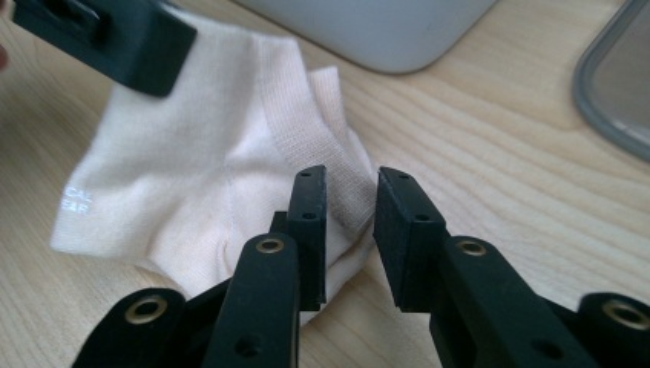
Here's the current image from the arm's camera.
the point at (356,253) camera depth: 10 cm
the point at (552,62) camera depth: 16 cm
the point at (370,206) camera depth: 10 cm
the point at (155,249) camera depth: 10 cm
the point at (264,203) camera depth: 10 cm
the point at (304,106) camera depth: 10 cm
